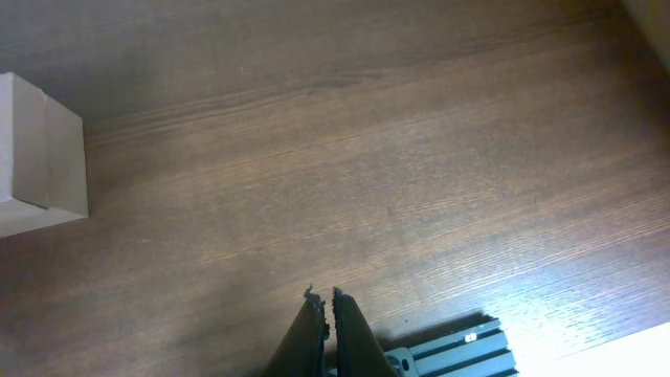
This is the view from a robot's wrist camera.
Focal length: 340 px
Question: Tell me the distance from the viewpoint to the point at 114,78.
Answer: Roughly 45.3 cm.

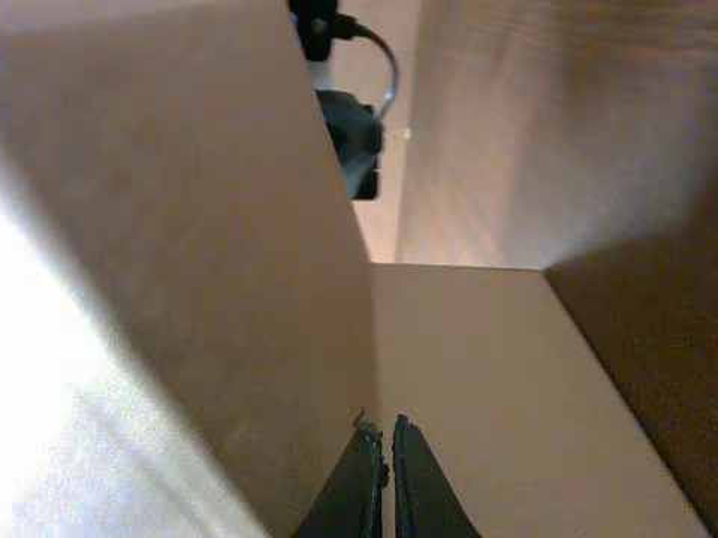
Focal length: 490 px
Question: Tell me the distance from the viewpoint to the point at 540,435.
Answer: Roughly 15.2 cm.

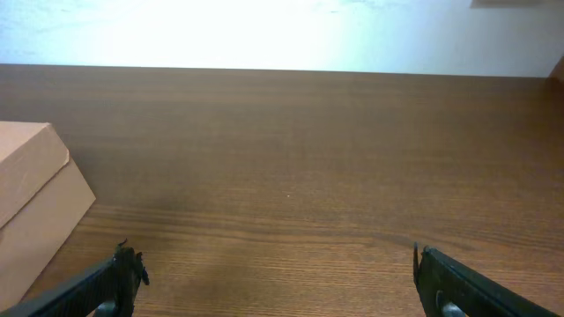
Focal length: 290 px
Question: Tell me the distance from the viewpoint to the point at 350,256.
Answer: Roughly 26.6 cm.

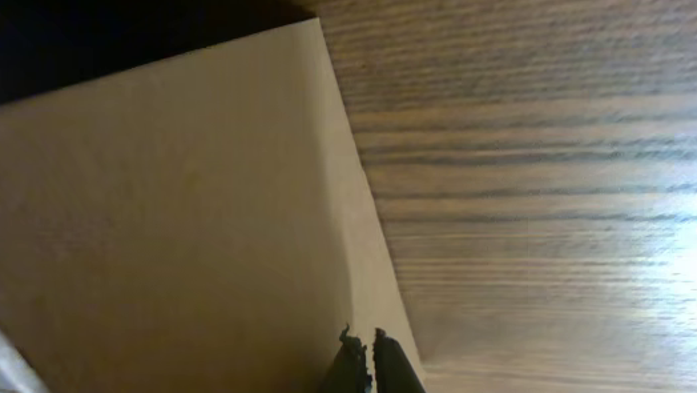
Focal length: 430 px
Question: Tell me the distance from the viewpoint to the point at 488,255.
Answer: Roughly 13.7 cm.

